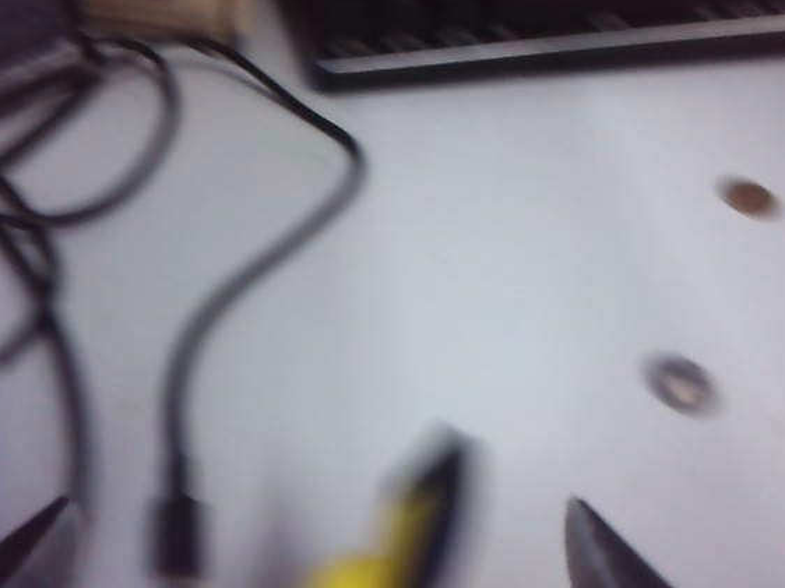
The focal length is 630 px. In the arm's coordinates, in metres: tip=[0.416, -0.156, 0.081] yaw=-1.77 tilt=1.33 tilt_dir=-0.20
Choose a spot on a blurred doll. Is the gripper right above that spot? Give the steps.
Blurred doll: at (405, 525)
Spot straight below the gripper: (321, 546)
Gap right in the picture ≈ 0.014 m
Gap up in the picture ≈ -0.001 m
Picture right, in the arm's axes = (cos(yaw), sin(yaw)) = (cos(-1.77), sin(-1.77)) = (-0.198, -0.980)
Picture up, in the arm's axes = (-sin(yaw), cos(yaw)) = (0.980, -0.198)
Move = gap right · picture right + gap up · picture up = 0.014 · (-0.198, -0.980) + (-0.001) · (0.980, -0.198) = (-0.004, -0.014) m
Target = tip + move = (0.416, -0.156) + (-0.004, -0.014) = (0.412, -0.170) m
Length of the move = √((-0.004)² + (-0.014)²) = 0.015 m
Lined up (within 0.02 m)? 0.015 < 0.02, so yes
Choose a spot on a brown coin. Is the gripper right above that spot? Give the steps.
Brown coin: at (749, 196)
Spot straight below the gripper: (321, 546)
Gap right in the picture ≈ 0.148 m
Gap up in the picture ≈ 0.151 m
Picture right, in the arm's axes = (cos(yaw), sin(yaw)) = (cos(-1.77), sin(-1.77)) = (-0.198, -0.980)
Picture up, in the arm's axes = (-sin(yaw), cos(yaw)) = (0.980, -0.198)
Move = gap right · picture right + gap up · picture up = 0.148 · (-0.198, -0.980) + 0.151 · (0.980, -0.198) = (0.119, -0.175) m
Target = tip + move = (0.416, -0.156) + (0.119, -0.175) = (0.535, -0.331) m
Length of the move = √(0.119² + (-0.175)²) = 0.212 m
Lined up (within 0.02 m)? 0.212 ≥ 0.02, so no
